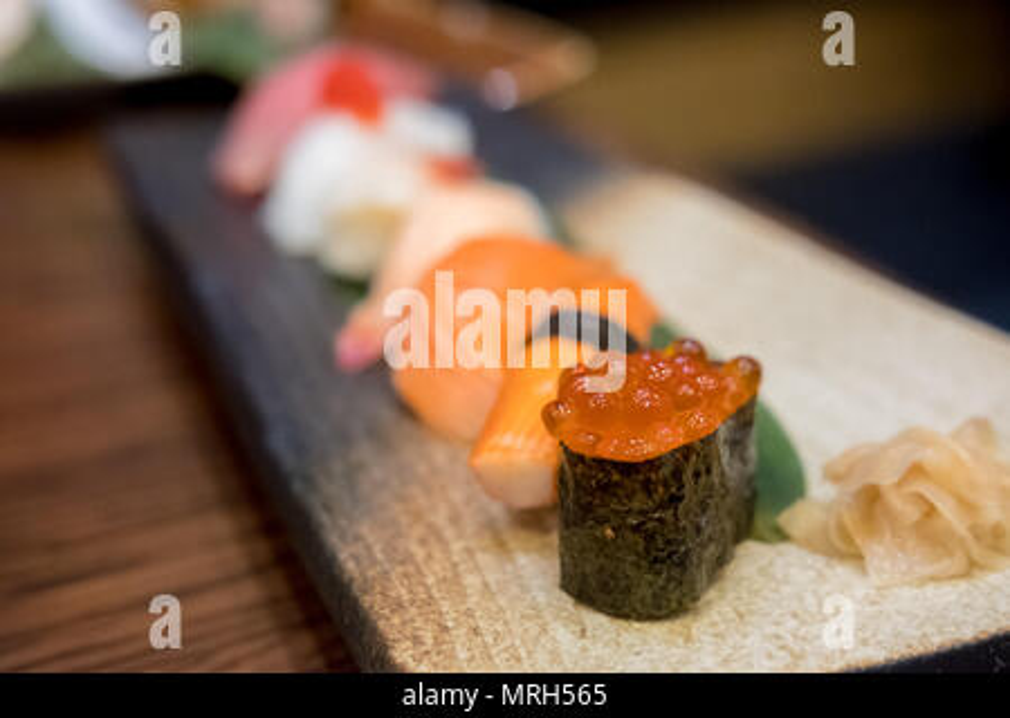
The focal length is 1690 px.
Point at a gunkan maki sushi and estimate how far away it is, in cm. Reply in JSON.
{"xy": [654, 479], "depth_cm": 28.4}
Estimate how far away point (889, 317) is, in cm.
38.9
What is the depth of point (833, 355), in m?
0.38
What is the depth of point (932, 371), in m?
0.36
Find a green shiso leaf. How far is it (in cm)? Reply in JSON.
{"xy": [768, 465], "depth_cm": 33.0}
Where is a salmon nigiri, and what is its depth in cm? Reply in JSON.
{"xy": [499, 274], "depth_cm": 35.8}
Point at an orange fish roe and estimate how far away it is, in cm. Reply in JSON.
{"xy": [652, 402], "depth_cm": 28.6}
